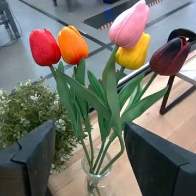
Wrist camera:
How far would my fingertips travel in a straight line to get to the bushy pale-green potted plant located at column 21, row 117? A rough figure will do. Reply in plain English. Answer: About 172 millimeters.
